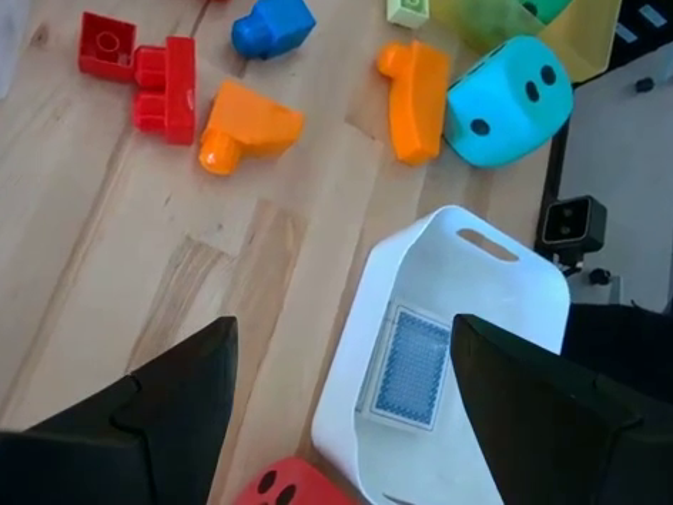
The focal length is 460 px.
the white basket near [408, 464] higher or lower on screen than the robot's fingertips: Lower.
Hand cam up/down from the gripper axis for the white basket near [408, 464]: Down.
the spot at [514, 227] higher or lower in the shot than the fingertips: Higher.
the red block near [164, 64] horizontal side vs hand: Left.
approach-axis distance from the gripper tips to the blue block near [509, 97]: 0.28 m.
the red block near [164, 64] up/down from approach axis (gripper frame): Up 0.07 m.
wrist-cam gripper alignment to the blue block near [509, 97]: Right 0.15 m / up 0.05 m.
